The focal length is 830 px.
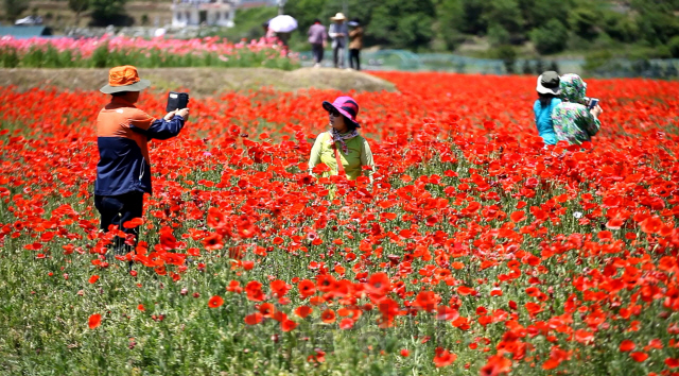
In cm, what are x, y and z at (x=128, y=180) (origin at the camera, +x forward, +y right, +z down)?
(593, -151, -6)

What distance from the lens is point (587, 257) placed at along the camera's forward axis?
471 centimetres

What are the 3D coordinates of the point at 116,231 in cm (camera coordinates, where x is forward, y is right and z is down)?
(498, -134, 26)

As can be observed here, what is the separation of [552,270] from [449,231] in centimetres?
126

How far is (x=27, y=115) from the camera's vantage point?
12.1 metres

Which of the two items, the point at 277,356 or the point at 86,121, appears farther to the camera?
the point at 86,121

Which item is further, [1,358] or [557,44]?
[557,44]

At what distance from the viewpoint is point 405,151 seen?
7914mm

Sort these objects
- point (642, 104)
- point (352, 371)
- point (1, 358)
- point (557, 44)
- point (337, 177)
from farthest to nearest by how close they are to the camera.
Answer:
point (557, 44)
point (642, 104)
point (337, 177)
point (1, 358)
point (352, 371)

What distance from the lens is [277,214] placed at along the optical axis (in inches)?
202

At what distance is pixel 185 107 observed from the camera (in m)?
6.22

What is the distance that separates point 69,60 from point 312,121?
1004cm

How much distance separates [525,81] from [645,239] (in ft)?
72.5

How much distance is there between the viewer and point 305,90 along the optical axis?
628 inches

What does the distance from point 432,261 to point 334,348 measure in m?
1.71

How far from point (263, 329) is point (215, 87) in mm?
13059

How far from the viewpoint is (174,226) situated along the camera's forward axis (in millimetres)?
6203

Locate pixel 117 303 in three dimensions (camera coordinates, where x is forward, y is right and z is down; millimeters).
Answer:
(5148, -1381, 715)

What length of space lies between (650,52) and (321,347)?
57694 mm

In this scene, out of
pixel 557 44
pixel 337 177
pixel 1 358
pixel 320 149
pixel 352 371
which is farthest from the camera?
pixel 557 44

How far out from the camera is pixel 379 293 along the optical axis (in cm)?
352

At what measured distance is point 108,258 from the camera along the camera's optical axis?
5.52m

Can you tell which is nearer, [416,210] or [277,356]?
[277,356]
